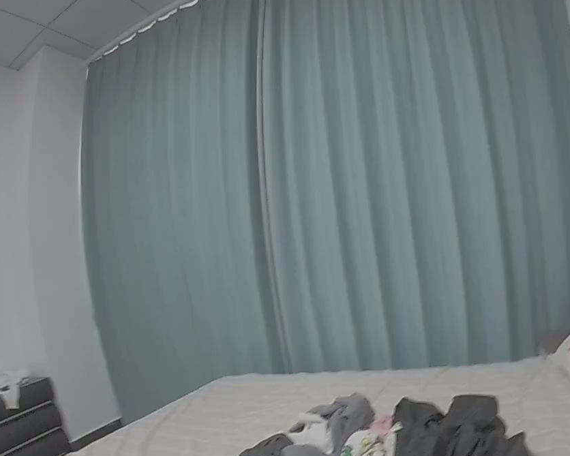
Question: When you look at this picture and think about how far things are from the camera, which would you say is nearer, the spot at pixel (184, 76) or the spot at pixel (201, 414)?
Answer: spot at pixel (201, 414)

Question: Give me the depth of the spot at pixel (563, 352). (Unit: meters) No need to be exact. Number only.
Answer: 0.9

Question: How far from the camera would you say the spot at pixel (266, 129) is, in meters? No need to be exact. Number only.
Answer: 2.1

